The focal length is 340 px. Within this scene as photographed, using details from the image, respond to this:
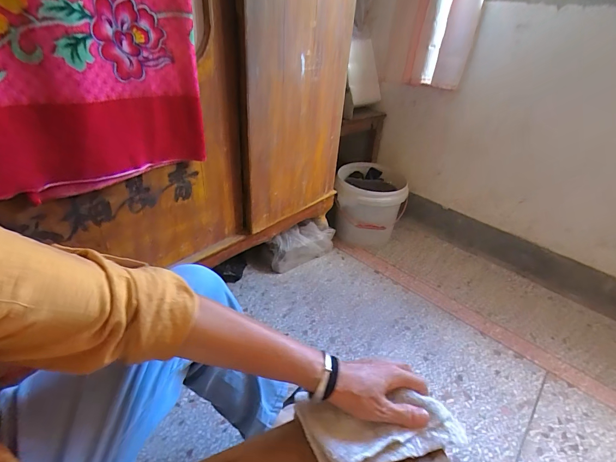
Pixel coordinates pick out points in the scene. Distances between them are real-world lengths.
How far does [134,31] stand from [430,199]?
3.828 ft

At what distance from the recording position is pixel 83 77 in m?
0.48

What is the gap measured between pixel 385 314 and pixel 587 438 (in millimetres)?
527

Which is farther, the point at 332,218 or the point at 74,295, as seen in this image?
the point at 332,218

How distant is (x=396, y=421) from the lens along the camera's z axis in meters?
0.36

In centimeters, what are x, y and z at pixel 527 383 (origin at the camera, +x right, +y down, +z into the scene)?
(57.1, 39.6, 87.4)

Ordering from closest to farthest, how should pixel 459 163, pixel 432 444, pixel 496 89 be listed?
1. pixel 432 444
2. pixel 496 89
3. pixel 459 163

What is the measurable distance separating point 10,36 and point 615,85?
4.579 ft

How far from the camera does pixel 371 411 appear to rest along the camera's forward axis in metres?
0.35

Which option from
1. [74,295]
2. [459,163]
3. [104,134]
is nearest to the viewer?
[74,295]

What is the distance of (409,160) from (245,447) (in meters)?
1.29

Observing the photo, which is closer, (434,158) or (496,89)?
(496,89)

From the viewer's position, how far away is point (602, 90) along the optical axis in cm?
100.1

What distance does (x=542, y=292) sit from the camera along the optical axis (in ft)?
3.90

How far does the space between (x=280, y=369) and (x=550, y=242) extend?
118.6 centimetres

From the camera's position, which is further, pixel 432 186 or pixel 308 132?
pixel 432 186

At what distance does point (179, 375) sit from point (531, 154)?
1.26 metres

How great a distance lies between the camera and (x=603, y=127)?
3.392 ft

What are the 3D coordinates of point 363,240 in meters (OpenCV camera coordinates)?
(0.214, 0.036, 1.286)

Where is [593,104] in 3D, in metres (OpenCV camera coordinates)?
(0.875, -0.387, 1.030)

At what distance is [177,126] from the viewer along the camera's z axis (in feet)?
2.08

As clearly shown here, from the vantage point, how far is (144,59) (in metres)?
0.55

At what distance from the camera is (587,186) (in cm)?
108.6
